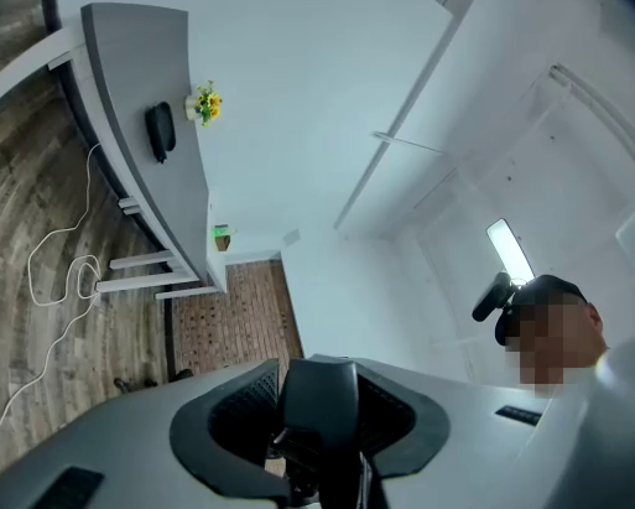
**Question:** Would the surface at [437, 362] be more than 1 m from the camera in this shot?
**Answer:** Yes.

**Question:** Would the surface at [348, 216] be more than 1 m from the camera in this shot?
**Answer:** Yes.

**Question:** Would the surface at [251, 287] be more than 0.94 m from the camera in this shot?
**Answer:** Yes.

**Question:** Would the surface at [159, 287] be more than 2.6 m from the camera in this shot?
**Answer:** No.

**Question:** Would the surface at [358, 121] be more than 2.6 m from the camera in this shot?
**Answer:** No.

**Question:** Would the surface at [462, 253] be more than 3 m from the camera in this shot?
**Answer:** No.

